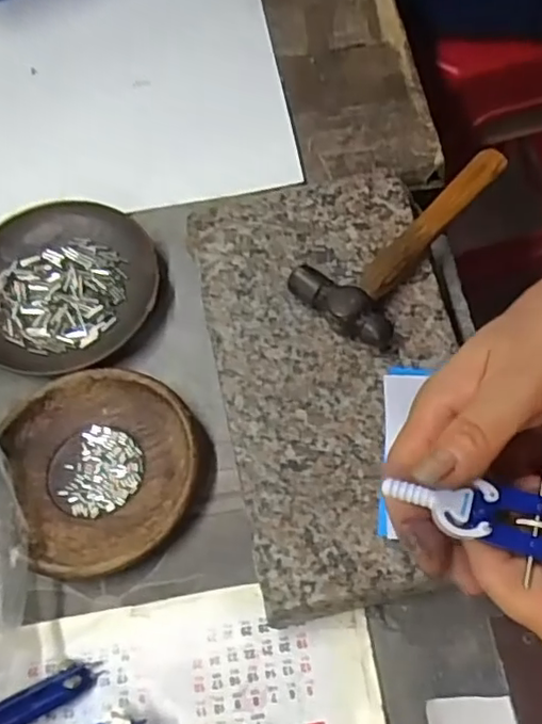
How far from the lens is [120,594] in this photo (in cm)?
33.7

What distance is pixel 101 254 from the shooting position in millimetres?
425

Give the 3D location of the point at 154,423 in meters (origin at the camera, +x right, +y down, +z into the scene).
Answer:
(-0.063, 0.038, 0.371)

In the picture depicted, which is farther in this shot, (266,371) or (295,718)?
(266,371)

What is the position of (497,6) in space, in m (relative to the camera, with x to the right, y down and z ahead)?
(0.222, -0.334, 0.634)

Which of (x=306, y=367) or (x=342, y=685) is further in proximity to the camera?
(x=306, y=367)

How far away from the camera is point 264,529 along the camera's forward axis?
0.319 meters

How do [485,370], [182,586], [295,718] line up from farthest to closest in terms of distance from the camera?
[182,586]
[295,718]
[485,370]

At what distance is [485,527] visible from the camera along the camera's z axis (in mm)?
238

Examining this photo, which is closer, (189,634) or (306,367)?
(189,634)

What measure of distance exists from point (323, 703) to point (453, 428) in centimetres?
15.9

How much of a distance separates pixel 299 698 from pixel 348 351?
0.594ft

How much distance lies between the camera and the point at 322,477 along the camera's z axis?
327 millimetres

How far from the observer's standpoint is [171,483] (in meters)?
0.352

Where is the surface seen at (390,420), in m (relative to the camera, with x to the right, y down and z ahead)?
(0.064, 0.033, 0.334)

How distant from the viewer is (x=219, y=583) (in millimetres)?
334

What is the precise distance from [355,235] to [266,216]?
5.6 centimetres

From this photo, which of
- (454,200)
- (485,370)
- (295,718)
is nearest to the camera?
(485,370)

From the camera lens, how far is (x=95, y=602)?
1.104 ft

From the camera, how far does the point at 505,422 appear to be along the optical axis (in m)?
0.237

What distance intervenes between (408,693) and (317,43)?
456 mm

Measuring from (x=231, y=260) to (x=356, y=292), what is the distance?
0.083 meters

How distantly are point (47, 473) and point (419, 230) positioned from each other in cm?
24.9
